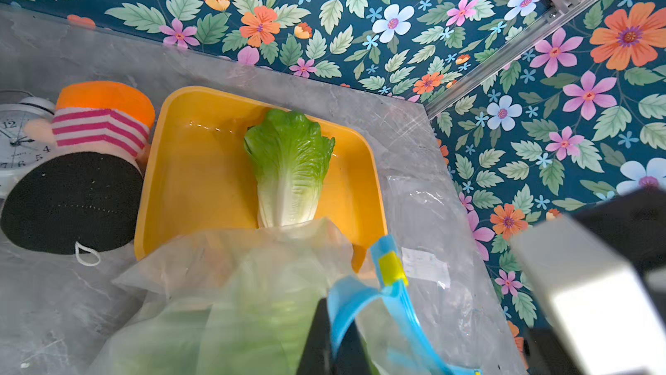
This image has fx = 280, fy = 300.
> quick check: the cabbage at [289, 150] left or right of the tool tip
Left
> Give the along-axis distance from the fingertip plane to the yellow tray at [200, 185]. Answer in cm. No need to be exact.
28 cm
> Sideways, where's the yellow tray at [200, 185] compared to the fingertips in cm? No need to be exact.
Left 20 cm
